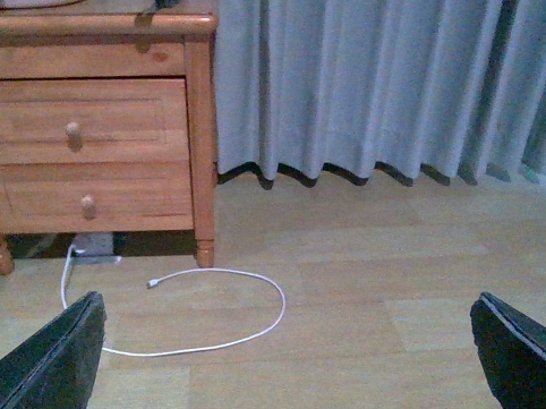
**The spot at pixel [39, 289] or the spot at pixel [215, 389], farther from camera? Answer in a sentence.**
Of the spot at pixel [39, 289] and the spot at pixel [215, 389], the one farther from the camera is the spot at pixel [39, 289].

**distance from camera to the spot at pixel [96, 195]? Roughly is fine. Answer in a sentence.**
The range from the camera to the spot at pixel [96, 195] is 83 cm.

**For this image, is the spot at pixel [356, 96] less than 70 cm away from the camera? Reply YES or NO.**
NO

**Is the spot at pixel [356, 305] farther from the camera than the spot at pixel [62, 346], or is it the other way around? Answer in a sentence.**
In terms of distance to the camera, between the spot at pixel [356, 305] and the spot at pixel [62, 346] the larger belongs to the spot at pixel [356, 305].

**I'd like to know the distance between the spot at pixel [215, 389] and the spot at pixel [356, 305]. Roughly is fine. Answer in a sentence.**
The Euclidean distance from the spot at pixel [215, 389] to the spot at pixel [356, 305] measures 33 cm.

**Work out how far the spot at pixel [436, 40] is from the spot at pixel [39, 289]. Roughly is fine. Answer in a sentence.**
The real-world distance between the spot at pixel [436, 40] and the spot at pixel [39, 289] is approximately 95 cm.

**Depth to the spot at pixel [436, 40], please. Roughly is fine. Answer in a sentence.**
Relative to the camera, the spot at pixel [436, 40] sits at a depth of 95 cm.

